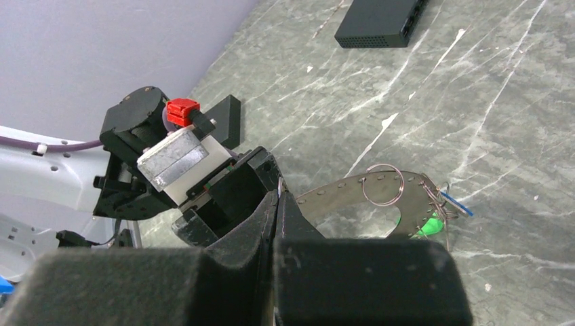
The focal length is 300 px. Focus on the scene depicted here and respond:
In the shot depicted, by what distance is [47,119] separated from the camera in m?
0.598

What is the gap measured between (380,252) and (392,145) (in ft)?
0.962

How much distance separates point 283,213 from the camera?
0.354ft

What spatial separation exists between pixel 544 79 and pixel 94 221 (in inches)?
35.55

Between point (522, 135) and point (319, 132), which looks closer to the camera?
point (522, 135)

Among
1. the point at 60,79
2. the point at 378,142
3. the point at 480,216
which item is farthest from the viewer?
the point at 60,79

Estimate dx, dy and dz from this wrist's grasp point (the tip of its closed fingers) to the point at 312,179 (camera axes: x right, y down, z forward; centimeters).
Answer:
(2.9, 0.3, 20.8)

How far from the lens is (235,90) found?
56.7 cm

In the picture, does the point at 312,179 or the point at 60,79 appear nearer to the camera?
the point at 312,179

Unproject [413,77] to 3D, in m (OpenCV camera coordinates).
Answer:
(0.135, -0.095, 0.328)

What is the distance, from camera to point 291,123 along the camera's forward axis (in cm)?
42.2

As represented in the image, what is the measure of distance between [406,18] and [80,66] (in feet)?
2.000

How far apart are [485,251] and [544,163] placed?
0.081 m

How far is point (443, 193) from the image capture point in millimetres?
258

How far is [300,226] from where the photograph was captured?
95 mm

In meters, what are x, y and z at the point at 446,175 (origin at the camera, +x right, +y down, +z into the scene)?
(0.138, 0.012, 0.263)

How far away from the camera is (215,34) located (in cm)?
68.3

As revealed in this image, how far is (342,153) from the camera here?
0.346m

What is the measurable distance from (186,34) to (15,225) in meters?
0.473

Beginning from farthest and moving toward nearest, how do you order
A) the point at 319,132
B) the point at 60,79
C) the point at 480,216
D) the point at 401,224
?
1. the point at 60,79
2. the point at 319,132
3. the point at 401,224
4. the point at 480,216

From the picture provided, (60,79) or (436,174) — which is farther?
(60,79)

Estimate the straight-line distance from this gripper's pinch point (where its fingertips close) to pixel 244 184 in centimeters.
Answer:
10.8

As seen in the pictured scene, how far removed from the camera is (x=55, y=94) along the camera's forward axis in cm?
58.5

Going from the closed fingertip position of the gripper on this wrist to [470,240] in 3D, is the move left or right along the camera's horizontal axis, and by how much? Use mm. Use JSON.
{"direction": "right", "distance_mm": 147}

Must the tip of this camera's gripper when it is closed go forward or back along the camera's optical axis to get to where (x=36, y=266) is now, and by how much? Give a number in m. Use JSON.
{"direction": "back", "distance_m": 0.117}

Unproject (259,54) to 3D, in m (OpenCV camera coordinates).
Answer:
(-0.064, -0.206, 0.566)

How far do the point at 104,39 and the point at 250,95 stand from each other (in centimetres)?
33.2
